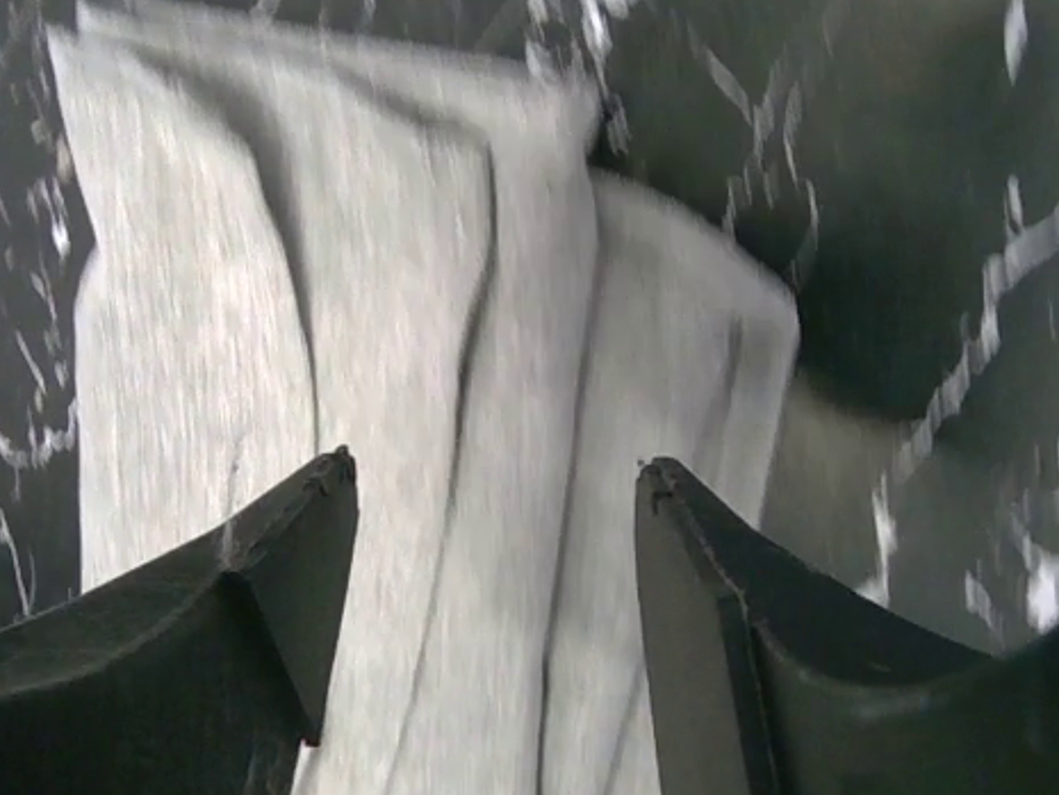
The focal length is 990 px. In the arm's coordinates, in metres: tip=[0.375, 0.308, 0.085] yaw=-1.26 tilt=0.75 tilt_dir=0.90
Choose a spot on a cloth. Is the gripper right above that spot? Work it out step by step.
Cloth: at (540, 333)
Where the gripper would land: (643, 368)
Gap right in the picture ≈ -0.023 m
Gap up in the picture ≈ 0.005 m
Picture right, in the arm's axes = (cos(yaw), sin(yaw)) = (cos(-1.26), sin(-1.26)) = (0.306, -0.952)
Picture up, in the arm's axes = (-sin(yaw), cos(yaw)) = (0.952, 0.306)
Move = gap right × picture right + gap up × picture up = -0.023 × (0.306, -0.952) + 0.005 × (0.952, 0.306) = (-0.002, 0.023) m
Target = tip + move = (0.375, 0.308) + (-0.002, 0.023) = (0.373, 0.331) m
Distance to move = √((-0.002)² + 0.023²) = 0.023 m
Lined up (within 0.02 m)? 0.023 ≥ 0.02, so no
